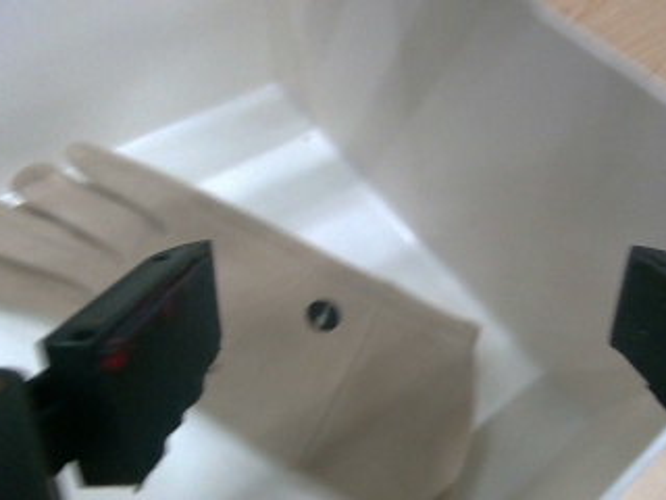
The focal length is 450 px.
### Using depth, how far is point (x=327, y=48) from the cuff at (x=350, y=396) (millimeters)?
roughly 175 millimetres

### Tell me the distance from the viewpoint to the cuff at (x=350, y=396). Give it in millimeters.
roughly 186 millimetres

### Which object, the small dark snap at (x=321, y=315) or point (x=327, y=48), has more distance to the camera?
point (x=327, y=48)

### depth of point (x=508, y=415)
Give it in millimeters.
roughly 196 millimetres

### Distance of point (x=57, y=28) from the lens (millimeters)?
roughly 223 millimetres

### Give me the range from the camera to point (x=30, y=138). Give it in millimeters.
roughly 251 millimetres

